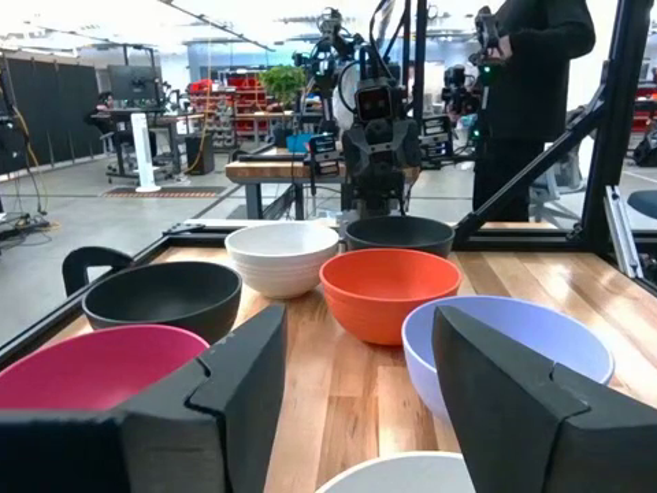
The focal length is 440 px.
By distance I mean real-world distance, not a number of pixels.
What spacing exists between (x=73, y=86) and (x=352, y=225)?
18.469ft

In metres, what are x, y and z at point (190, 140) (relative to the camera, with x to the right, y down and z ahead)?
(-1.578, -1.216, 5.084)

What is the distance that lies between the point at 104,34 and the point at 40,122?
1.156m

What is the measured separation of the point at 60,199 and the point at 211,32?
2.458 m

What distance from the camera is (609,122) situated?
26.63 inches

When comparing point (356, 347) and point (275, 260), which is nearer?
point (356, 347)

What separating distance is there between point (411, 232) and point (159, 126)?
4855mm

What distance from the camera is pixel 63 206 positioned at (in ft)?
15.287

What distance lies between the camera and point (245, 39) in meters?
4.538

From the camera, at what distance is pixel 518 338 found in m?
0.387

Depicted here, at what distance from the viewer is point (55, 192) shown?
4.927 metres

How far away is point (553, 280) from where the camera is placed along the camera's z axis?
2.085 feet

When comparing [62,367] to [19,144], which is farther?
[19,144]

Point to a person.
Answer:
[537, 82]

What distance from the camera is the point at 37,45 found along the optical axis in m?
4.680

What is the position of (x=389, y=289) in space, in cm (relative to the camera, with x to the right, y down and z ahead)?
(7.4, 5.3, 54.3)

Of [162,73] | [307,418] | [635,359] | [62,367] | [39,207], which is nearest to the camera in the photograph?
[62,367]

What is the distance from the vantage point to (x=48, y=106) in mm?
4779
